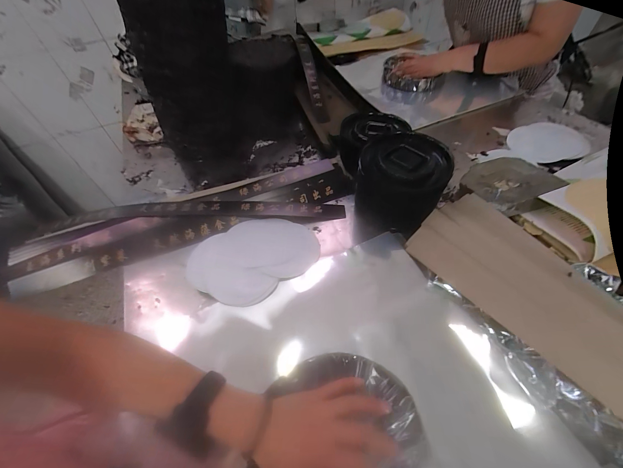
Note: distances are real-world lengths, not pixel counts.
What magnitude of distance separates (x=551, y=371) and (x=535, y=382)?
0.03 m

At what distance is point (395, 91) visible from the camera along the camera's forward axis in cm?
83.3

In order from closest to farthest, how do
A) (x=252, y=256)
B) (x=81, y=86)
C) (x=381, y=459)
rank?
(x=381, y=459) < (x=252, y=256) < (x=81, y=86)

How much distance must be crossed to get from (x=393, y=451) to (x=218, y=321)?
29.8 cm

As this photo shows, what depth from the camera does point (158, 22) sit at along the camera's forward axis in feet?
1.51

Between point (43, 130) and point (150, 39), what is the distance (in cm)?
99.3

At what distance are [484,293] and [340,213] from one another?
28.7 cm

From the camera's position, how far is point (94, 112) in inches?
43.34

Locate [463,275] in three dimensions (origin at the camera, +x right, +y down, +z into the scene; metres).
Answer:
(0.238, 0.064, 0.411)

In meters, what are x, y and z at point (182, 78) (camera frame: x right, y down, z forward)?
(-0.265, -0.319, 0.540)

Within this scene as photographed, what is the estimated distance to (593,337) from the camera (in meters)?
0.32

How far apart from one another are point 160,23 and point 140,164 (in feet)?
1.19

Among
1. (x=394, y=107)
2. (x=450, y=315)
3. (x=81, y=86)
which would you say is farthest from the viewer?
(x=81, y=86)

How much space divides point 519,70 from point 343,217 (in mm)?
737

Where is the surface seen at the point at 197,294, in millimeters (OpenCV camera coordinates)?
(-193, 103, 446)

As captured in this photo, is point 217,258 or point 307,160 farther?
point 307,160

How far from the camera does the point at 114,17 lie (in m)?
0.90

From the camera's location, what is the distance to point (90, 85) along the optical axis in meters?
1.03

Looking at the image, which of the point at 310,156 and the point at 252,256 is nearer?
the point at 252,256

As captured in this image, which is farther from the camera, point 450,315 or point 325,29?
point 325,29

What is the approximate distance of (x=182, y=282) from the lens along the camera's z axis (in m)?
0.47

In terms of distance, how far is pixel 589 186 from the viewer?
18.21 inches

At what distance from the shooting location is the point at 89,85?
102.4 cm
